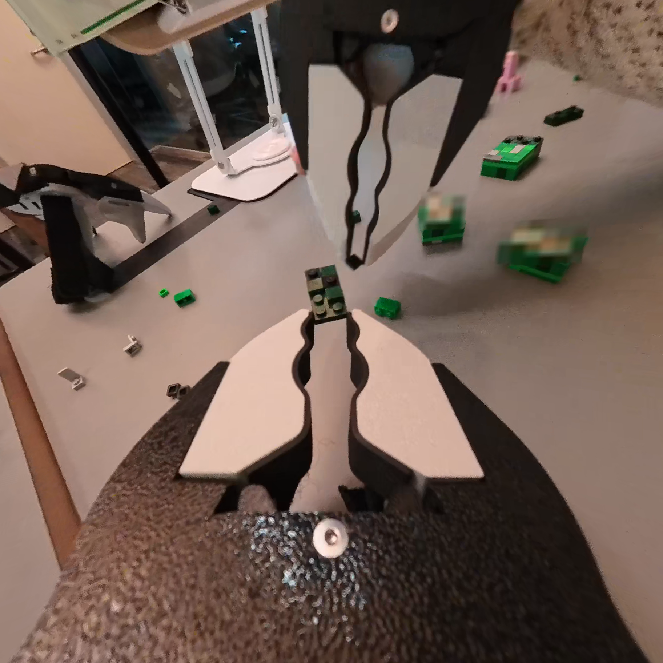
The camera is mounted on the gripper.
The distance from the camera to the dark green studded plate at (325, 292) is 5.5 inches.
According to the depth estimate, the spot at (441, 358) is 7.2 inches from the camera.
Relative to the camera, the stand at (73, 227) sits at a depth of 11.1 inches.
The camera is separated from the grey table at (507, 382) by 6.5 inches.
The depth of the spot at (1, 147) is 94.3 inches.
